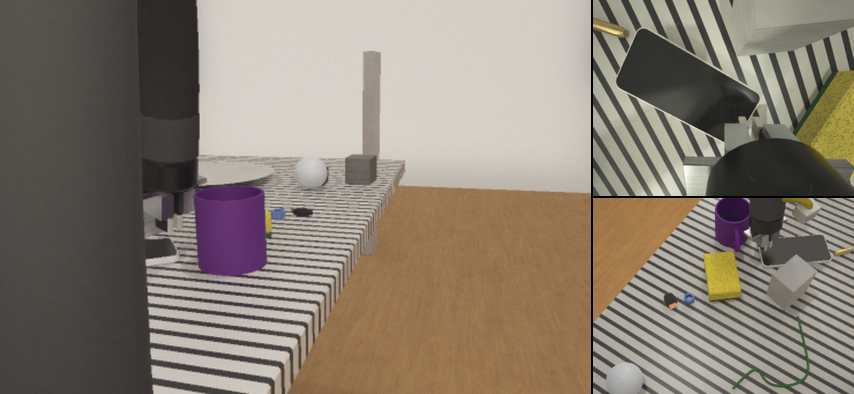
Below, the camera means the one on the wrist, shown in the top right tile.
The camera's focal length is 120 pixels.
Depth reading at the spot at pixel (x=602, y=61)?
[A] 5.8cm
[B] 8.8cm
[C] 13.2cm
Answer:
[C] 13.2cm
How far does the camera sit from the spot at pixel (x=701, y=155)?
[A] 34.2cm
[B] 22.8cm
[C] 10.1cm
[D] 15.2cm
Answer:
[D] 15.2cm
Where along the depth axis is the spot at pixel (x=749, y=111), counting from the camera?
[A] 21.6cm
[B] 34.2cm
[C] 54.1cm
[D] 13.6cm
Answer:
[D] 13.6cm
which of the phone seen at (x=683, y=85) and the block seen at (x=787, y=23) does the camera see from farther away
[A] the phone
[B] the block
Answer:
[A] the phone
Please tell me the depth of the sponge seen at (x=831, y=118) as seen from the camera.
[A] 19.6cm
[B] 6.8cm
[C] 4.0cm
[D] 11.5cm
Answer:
[D] 11.5cm
